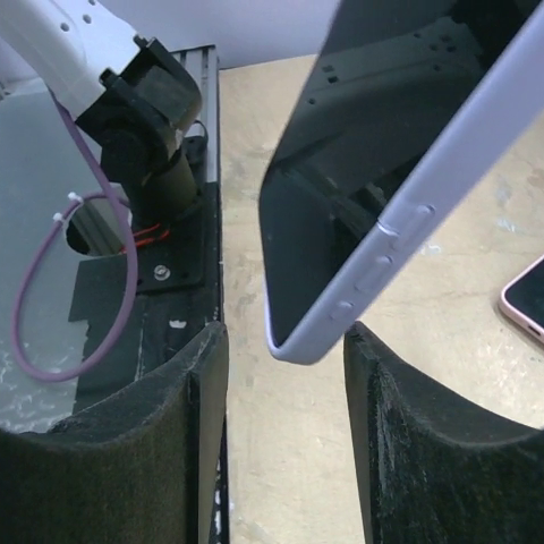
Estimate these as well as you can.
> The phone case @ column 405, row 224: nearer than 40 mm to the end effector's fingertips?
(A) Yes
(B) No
(B)
